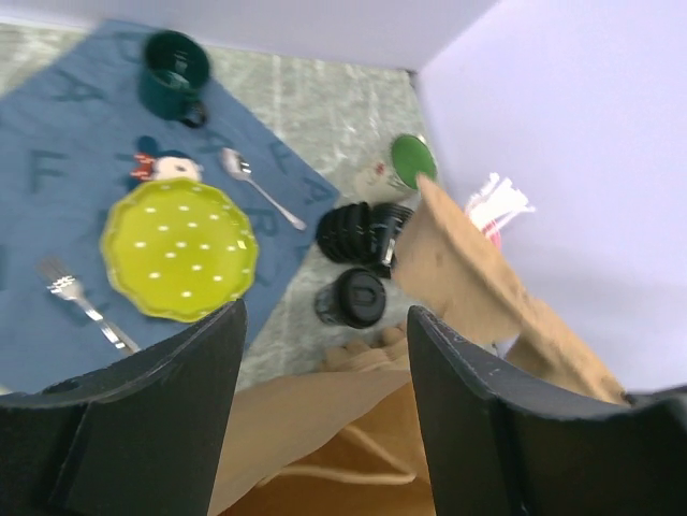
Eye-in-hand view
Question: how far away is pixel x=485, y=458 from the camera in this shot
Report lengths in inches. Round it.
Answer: 3 inches

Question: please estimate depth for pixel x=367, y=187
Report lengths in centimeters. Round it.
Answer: 74 centimeters

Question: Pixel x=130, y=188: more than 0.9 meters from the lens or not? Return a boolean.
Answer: false

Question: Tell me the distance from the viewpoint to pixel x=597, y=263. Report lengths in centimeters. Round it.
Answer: 72 centimeters

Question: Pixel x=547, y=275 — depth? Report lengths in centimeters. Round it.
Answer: 80 centimeters

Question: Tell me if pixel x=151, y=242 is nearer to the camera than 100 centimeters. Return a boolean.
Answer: true

